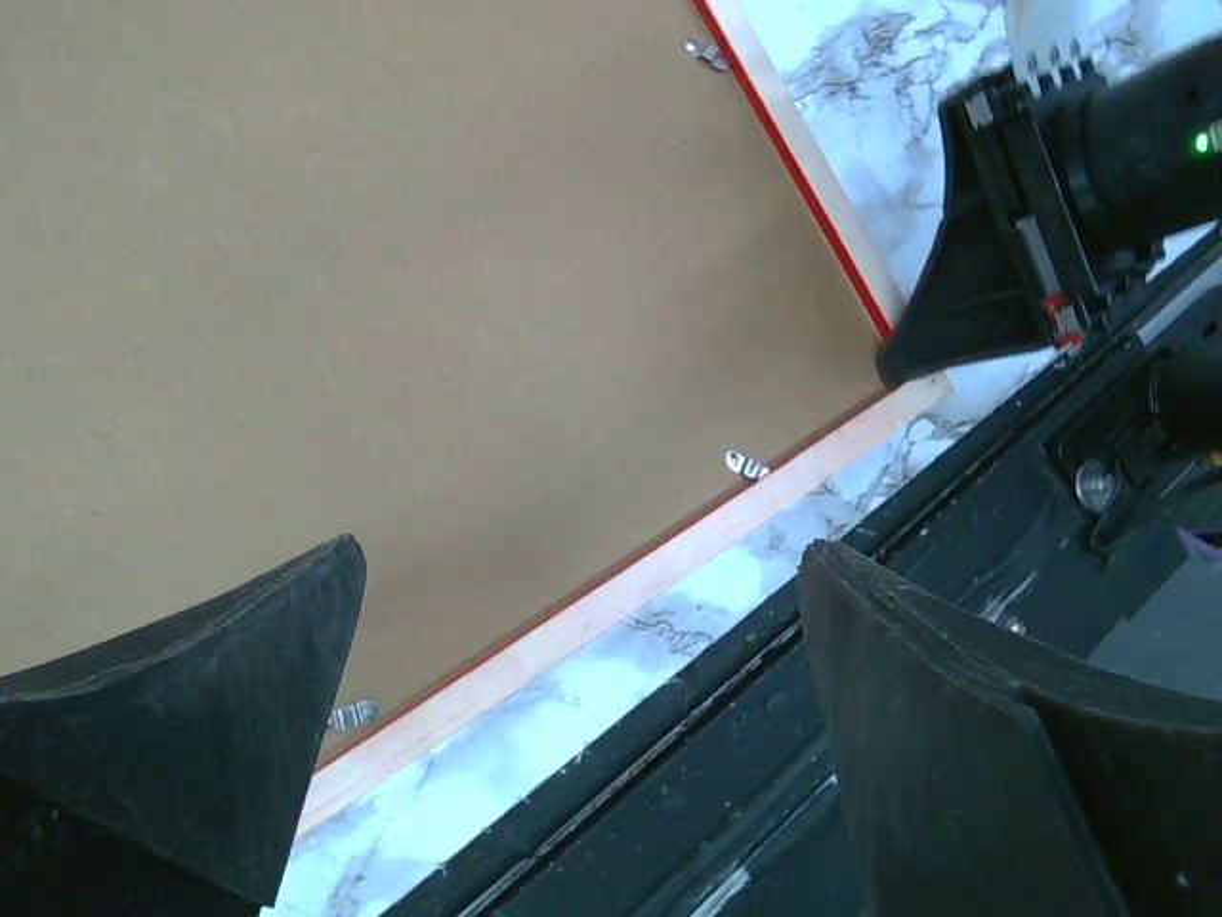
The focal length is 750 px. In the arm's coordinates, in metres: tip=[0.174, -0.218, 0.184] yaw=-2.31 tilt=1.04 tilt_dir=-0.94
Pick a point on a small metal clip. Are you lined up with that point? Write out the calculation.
Small metal clip: at (745, 467)
Spot straight below the gripper: (475, 565)
Offset right in the image ~ 0.110 m
Offset up in the image ~ 0.041 m
Image right, in the arm's axes = (cos(yaw), sin(yaw)) = (cos(-2.31), sin(-2.31)) = (-0.674, -0.739)
Image up, in the arm's axes = (-sin(yaw), cos(yaw)) = (0.739, -0.674)
Move = offset right * image right + offset up * image up = 0.110 * (-0.674, -0.739) + 0.041 * (0.739, -0.674) = (-0.044, -0.109) m
New position = tip + move = (0.174, -0.218) + (-0.044, -0.109) = (0.130, -0.327) m
Distance to move = sqrt((-0.044)**2 + (-0.109)**2) = 0.118 m
Lined up (within 0.02 m)? 0.118 >= 0.02, so no
